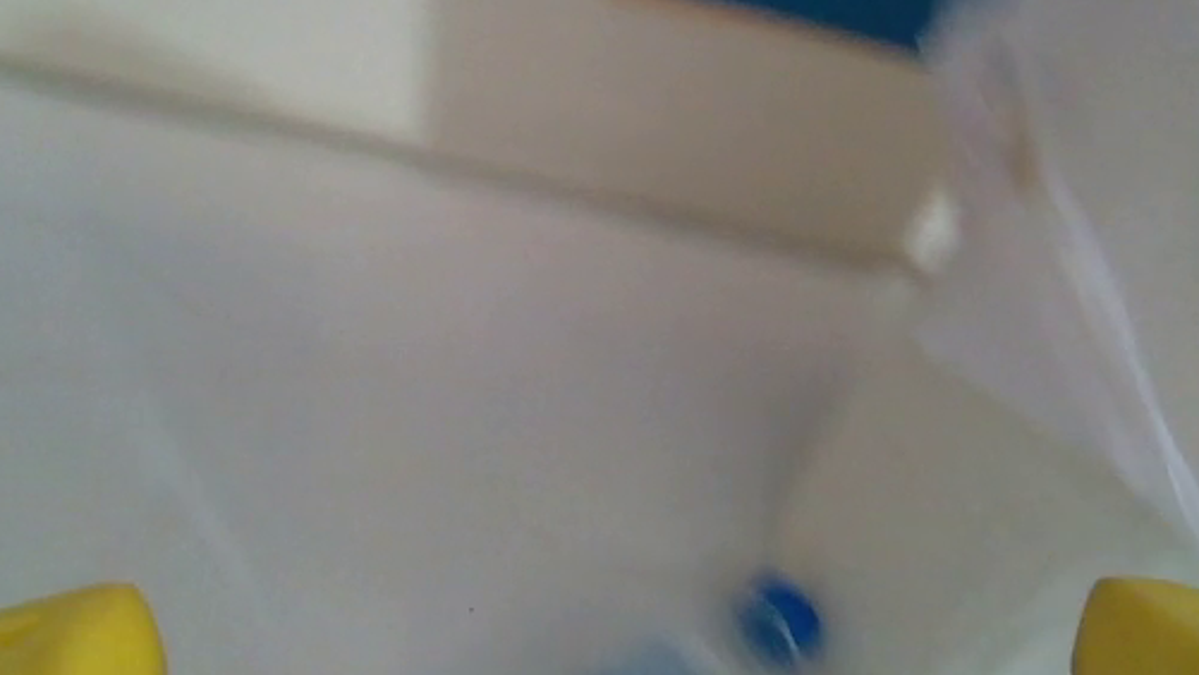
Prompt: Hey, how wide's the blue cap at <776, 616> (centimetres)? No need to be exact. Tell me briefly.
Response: The span of the blue cap at <776, 616> from edge to edge is 4 cm.

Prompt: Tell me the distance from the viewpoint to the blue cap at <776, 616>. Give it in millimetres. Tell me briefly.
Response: The blue cap at <776, 616> appears at a camera distance of 358 mm.

